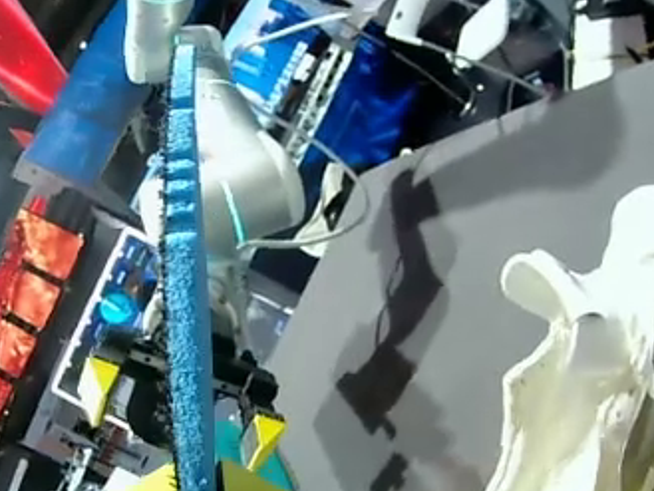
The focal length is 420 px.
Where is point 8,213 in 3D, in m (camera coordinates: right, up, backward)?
(-4.798, 0.679, -5.145)

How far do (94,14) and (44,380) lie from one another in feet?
18.656

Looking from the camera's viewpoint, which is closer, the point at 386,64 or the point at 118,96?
the point at 118,96

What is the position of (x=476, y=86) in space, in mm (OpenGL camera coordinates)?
(916, 942, -2265)

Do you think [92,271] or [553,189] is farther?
[92,271]

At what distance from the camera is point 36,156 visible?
1.997m

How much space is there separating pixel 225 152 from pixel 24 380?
22.141 ft

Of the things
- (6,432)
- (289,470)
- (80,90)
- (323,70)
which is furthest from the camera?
(6,432)

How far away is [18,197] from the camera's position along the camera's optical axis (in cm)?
524.5

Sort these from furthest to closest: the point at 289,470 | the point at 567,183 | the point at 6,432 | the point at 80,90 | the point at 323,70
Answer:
the point at 6,432
the point at 323,70
the point at 80,90
the point at 289,470
the point at 567,183

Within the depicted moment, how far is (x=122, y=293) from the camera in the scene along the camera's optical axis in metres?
5.707

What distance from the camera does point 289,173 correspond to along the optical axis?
440 mm

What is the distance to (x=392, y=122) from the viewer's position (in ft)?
8.839

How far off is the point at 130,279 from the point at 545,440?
6385 millimetres

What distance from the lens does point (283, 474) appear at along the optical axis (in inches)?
22.45

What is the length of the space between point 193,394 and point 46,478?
23.888ft

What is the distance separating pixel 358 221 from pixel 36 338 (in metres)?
6.321

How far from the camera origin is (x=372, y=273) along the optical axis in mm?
725

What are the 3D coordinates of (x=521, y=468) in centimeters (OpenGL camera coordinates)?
(11.6, -11.4, -19.2)

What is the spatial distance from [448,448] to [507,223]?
25.2 cm

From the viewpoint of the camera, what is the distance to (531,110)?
500 mm

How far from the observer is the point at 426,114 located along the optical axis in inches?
107.65

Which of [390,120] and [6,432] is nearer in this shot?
[390,120]
